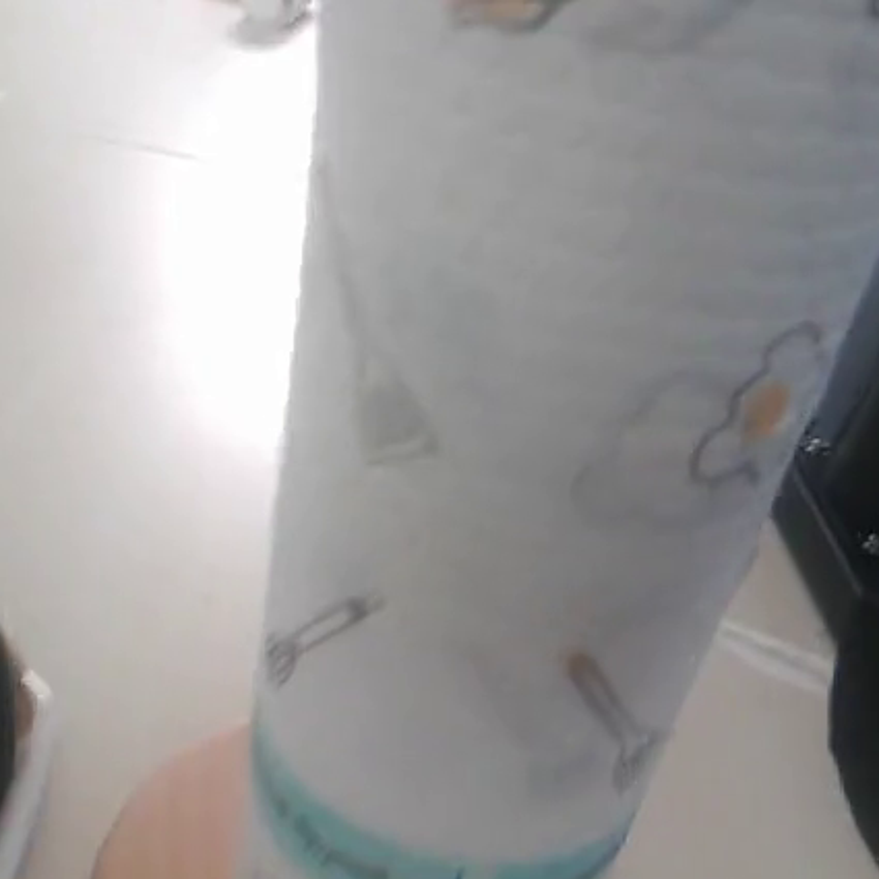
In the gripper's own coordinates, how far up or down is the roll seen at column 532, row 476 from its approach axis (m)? up: 0.024
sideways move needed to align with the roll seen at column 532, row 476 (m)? right: 0.012
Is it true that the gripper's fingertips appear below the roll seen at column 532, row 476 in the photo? yes
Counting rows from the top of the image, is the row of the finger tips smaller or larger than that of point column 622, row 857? smaller
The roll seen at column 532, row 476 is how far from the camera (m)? 0.128
